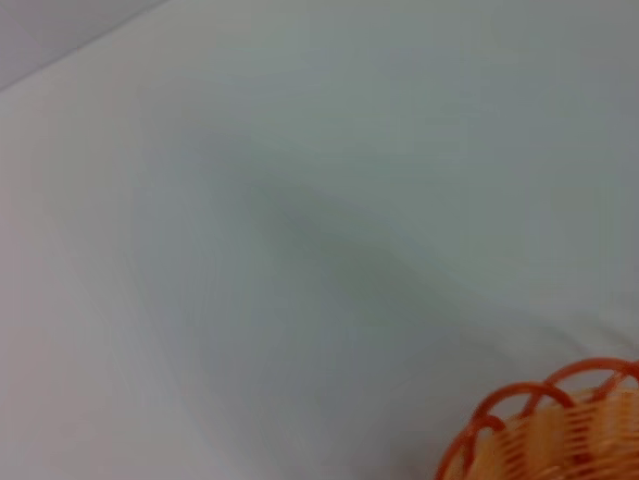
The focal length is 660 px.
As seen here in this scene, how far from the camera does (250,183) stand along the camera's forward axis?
0.314 m

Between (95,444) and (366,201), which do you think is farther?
(366,201)

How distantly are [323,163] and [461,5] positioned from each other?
15.2cm

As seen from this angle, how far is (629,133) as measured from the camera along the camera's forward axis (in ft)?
1.151

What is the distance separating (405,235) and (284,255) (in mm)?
57

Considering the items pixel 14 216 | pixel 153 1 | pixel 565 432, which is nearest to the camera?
pixel 565 432

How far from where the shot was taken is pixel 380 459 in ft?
0.810

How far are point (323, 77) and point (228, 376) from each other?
17.5 centimetres

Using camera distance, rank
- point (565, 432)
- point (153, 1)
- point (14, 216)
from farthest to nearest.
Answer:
1. point (153, 1)
2. point (14, 216)
3. point (565, 432)

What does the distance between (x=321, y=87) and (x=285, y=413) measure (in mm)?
178

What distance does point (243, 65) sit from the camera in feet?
1.175

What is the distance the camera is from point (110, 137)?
32.4 centimetres

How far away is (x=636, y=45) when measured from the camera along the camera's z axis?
1.283 ft

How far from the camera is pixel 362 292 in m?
0.286

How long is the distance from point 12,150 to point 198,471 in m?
0.179

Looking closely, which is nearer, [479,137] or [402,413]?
[402,413]

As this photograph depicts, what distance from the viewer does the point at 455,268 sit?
296mm

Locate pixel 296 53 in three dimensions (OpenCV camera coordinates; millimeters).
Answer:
(-13, -103, 367)

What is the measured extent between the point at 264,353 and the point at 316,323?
0.99 inches

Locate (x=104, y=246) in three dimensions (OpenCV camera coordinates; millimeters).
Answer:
(-94, 3, 290)

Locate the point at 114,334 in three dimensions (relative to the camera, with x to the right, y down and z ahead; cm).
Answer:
(-8.2, 3.8, 26.7)

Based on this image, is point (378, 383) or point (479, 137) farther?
point (479, 137)

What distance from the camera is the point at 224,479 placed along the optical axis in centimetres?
23.9
